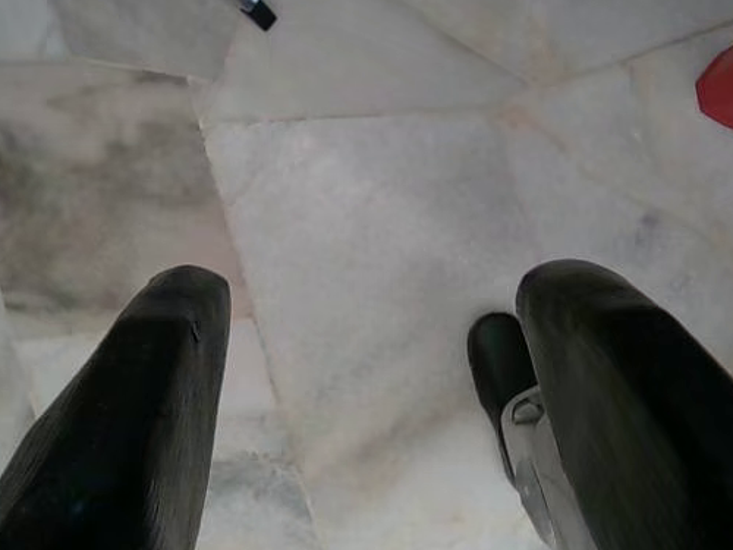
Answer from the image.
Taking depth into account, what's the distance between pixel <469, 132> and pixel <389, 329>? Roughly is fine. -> 230mm
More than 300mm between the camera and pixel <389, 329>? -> yes
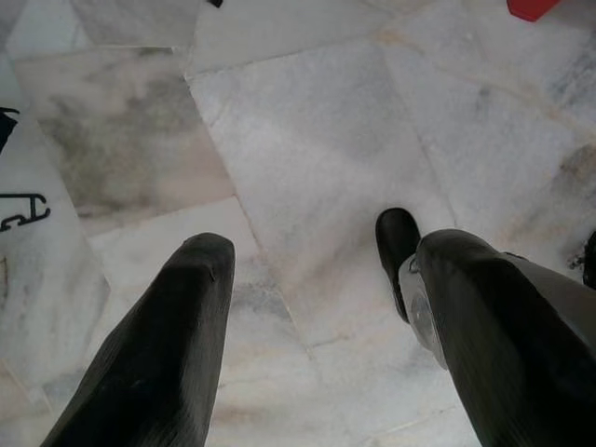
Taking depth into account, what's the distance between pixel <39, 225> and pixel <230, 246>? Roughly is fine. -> 793mm
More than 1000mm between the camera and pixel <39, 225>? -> no
